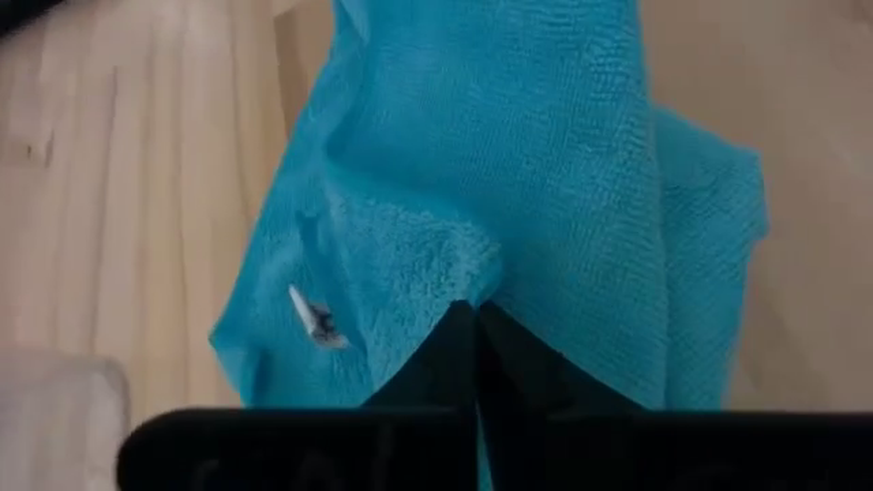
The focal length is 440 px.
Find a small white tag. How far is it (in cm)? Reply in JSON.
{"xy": [317, 321], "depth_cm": 15.5}
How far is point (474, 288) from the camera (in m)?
0.114
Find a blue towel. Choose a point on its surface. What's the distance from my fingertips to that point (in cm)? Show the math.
Where the fingertips would meet: at (481, 327), depth ≈ 11.0 cm
Blue towel: at (546, 205), depth ≈ 12.5 cm
Ahead = object depth − fingertip depth = 12.5 − 11.0 = 1.5 cm
Right of the fingertips ≈ 2.0 cm
Down from the fingertips ≈ -3.2 cm
Distance = √(ahead² + right² + down²) = √(1.5² + 2.0² + (-3.2)²) = 4.1 cm
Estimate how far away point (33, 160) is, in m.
0.264
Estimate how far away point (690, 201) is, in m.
0.125
